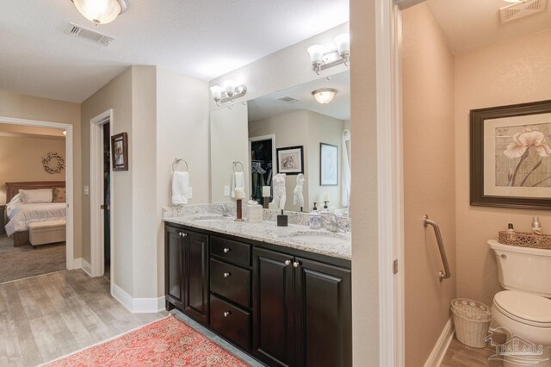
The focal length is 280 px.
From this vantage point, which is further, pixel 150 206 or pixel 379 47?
pixel 150 206

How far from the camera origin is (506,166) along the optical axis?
2191 millimetres

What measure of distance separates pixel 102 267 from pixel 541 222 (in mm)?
4823

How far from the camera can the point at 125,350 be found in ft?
6.97

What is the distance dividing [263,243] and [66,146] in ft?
12.6

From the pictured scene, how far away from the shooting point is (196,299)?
239cm

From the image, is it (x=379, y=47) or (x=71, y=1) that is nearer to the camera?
(x=379, y=47)

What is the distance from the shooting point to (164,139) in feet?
9.25

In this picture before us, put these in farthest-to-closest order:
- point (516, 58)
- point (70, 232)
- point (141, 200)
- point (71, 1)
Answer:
point (70, 232)
point (141, 200)
point (516, 58)
point (71, 1)

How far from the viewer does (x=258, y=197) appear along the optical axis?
2697mm

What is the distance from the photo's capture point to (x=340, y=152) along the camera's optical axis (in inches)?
83.1

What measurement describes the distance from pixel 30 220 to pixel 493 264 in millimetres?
7324

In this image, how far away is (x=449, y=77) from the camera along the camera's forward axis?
2297mm

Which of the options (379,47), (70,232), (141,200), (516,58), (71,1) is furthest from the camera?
(70,232)

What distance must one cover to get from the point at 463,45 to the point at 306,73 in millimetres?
1300

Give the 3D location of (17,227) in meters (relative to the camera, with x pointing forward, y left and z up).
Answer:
(5.27, 4.93, -0.83)

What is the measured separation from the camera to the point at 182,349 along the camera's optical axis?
2123 millimetres

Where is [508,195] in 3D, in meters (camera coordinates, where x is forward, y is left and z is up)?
(2.18, -1.85, -0.10)

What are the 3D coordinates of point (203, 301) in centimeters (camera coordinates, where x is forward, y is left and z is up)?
(231, 60, -98)

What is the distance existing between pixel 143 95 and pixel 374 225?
259cm

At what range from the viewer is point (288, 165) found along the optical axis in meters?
2.44

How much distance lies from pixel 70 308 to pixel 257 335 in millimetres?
2229

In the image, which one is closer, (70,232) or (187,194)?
(187,194)
